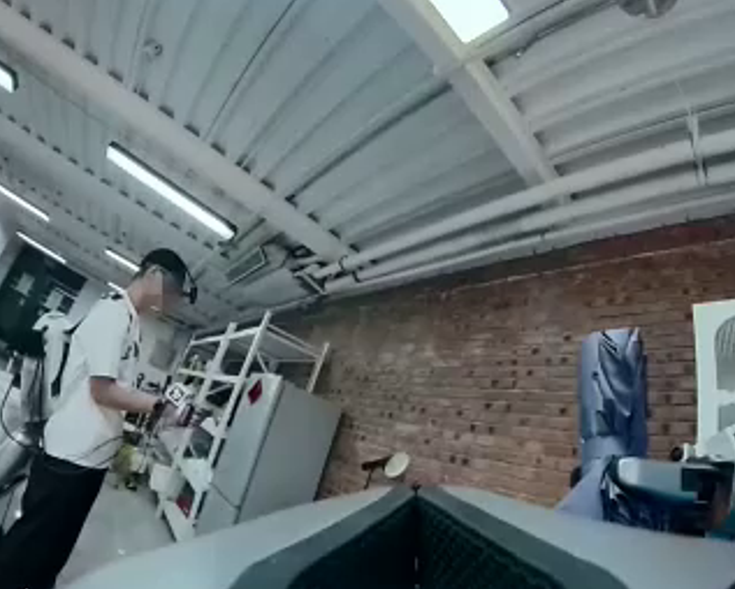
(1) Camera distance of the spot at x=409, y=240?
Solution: 2.2 metres.
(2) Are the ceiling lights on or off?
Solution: The ceiling lights are on.
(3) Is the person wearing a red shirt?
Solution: No, it's white.
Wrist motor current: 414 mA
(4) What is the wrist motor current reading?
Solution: The wrist motor current is 414 mA.
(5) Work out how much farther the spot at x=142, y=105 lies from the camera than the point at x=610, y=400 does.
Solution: 2.0 metres.
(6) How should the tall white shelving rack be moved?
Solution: Empty it first, then keep it upright.
